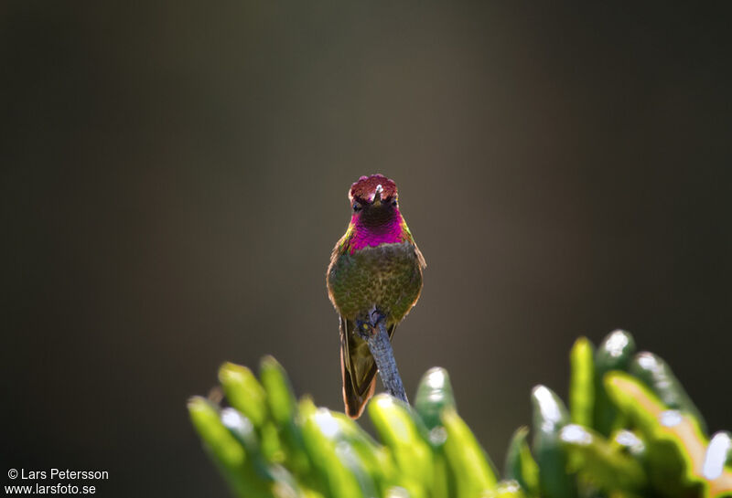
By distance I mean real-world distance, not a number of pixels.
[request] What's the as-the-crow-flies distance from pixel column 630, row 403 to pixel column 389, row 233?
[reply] distance from pixel column 630, row 403 to pixel column 389, row 233 is roughly 6.1 in
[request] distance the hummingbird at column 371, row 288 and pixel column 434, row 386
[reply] Between the hummingbird at column 371, row 288 and pixel column 434, row 386, the distance is 5.0 in.
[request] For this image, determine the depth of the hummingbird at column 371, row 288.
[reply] Relative to the camera, the hummingbird at column 371, row 288 sits at a depth of 14.3 in.
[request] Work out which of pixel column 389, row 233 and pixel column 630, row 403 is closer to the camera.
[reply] Between pixel column 389, row 233 and pixel column 630, row 403, the one that comes first in depth is pixel column 630, row 403.
